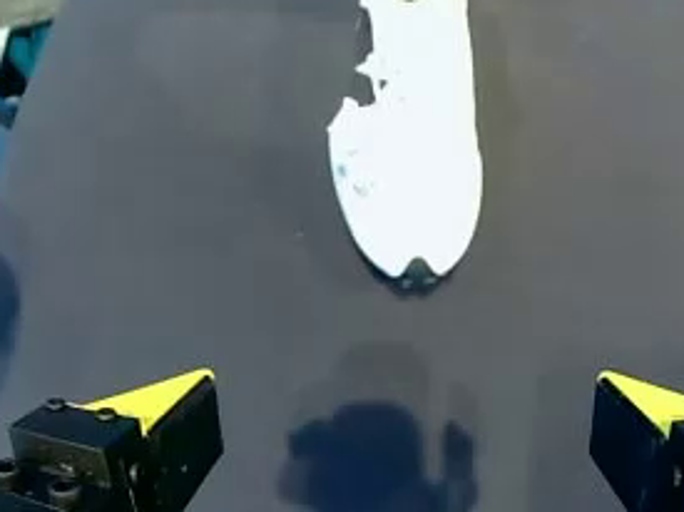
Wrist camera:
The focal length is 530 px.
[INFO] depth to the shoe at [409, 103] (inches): 13
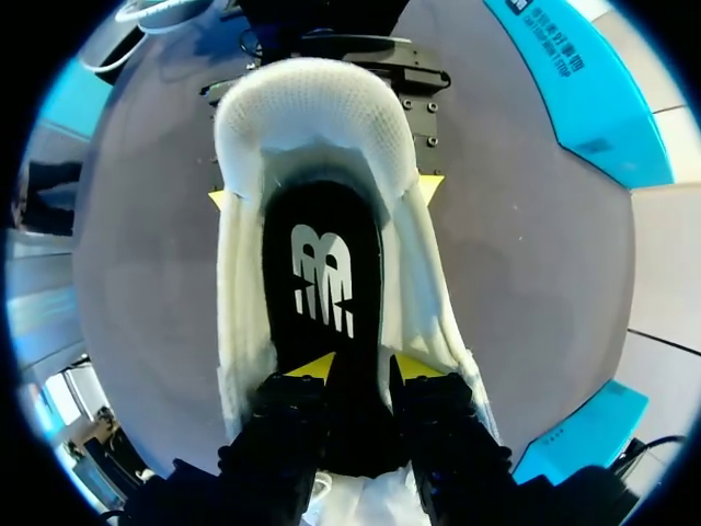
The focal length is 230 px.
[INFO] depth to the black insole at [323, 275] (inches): 4
